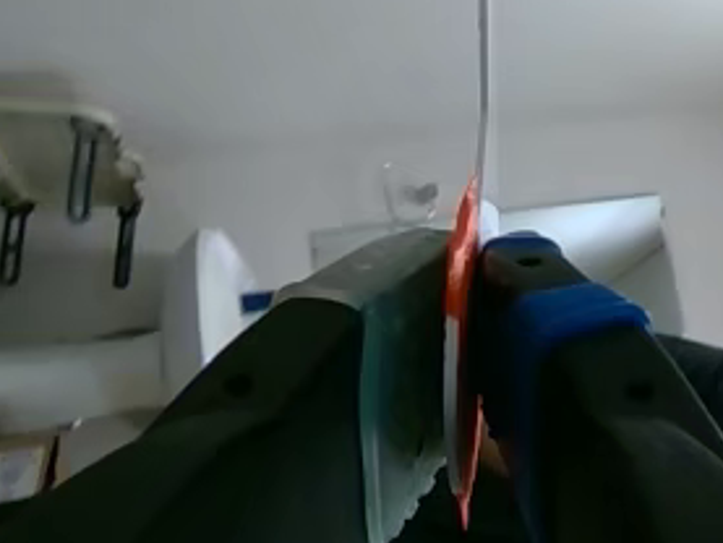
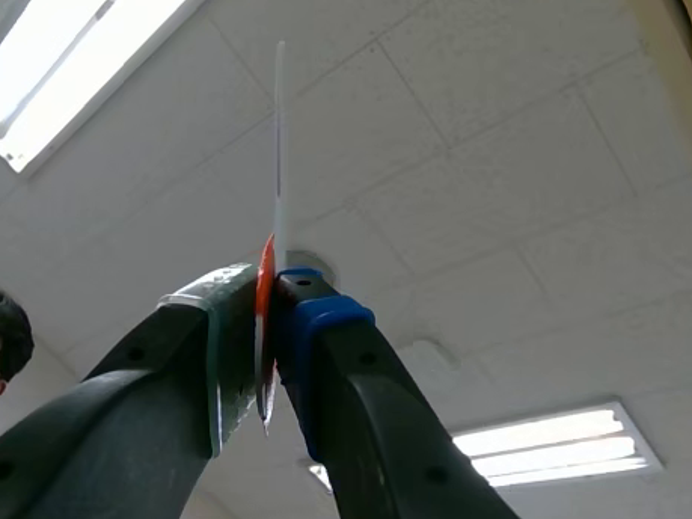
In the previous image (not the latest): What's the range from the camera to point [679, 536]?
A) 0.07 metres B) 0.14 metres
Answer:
A
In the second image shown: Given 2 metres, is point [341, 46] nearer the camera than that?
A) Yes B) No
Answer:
A
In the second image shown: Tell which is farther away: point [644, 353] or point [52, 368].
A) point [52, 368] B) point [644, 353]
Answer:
A
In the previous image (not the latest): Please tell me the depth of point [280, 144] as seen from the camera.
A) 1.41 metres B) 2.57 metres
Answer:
B
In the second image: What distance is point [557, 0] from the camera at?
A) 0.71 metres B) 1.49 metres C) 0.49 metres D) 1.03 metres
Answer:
D
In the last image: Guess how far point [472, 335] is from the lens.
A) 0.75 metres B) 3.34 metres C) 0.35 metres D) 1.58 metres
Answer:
D
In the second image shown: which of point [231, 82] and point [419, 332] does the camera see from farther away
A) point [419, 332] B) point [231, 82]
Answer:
A
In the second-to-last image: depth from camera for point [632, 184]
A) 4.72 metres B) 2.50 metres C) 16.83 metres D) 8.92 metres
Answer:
B
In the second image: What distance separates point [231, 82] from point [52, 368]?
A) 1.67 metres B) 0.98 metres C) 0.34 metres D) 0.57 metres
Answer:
A
